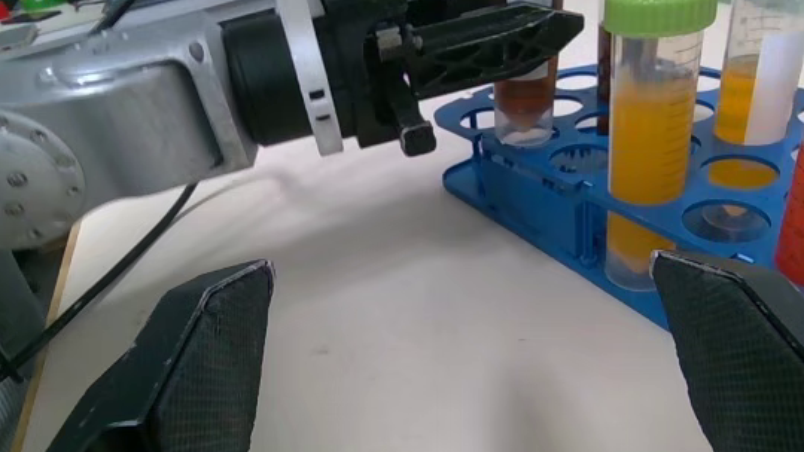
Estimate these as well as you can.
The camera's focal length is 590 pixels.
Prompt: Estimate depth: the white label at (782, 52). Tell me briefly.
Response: The white label at (782, 52) sits 0.217 m from the camera.

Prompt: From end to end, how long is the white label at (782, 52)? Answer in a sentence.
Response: Based on the photo, the length of the white label at (782, 52) is estimated at 0.043 m.

